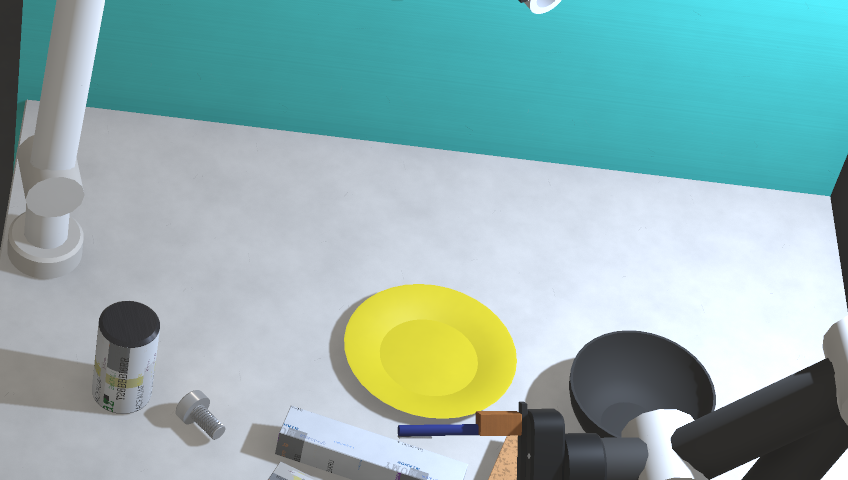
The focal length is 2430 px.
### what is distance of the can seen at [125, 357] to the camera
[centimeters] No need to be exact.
261 centimetres.

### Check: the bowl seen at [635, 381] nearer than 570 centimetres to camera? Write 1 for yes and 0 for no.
1

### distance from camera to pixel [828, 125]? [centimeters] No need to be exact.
302 centimetres.

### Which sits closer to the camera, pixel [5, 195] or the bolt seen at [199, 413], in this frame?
The bolt seen at [199, 413].

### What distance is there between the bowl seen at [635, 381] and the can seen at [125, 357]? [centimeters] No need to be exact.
60 centimetres.

